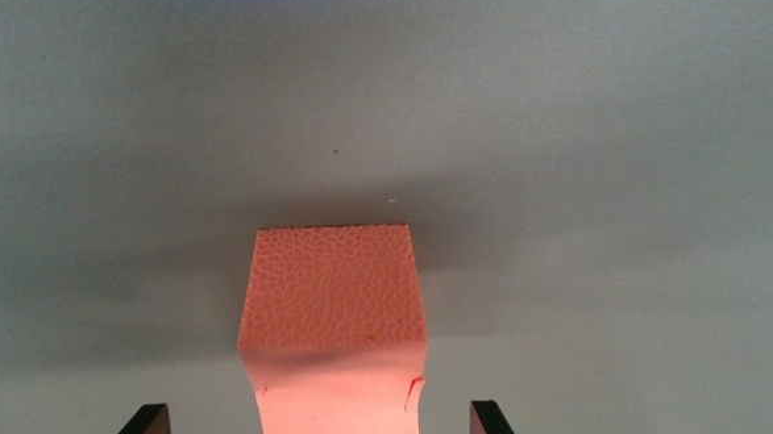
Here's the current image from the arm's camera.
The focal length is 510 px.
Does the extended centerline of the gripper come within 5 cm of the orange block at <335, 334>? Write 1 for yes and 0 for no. 1
